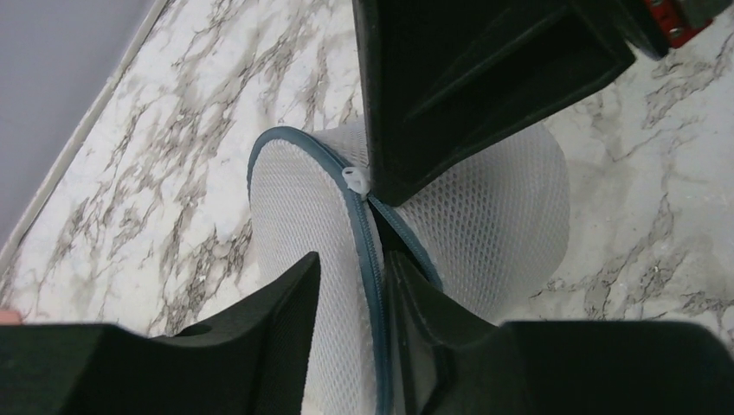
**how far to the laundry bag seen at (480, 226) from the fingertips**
2.1 inches

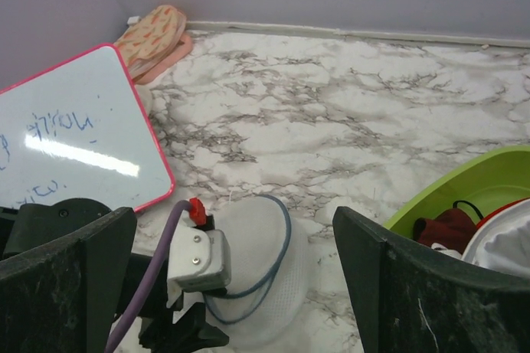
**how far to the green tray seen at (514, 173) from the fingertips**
16.7 inches

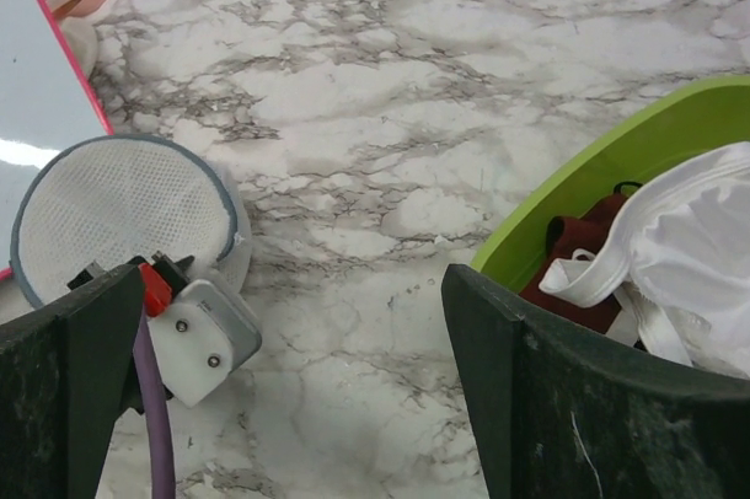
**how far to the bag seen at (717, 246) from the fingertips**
12.0 inches

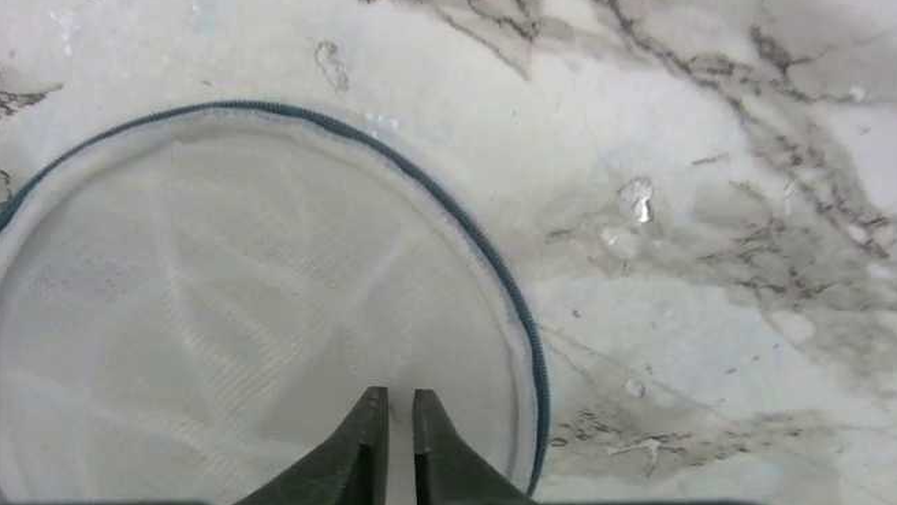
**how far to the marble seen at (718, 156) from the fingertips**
4.1 inches

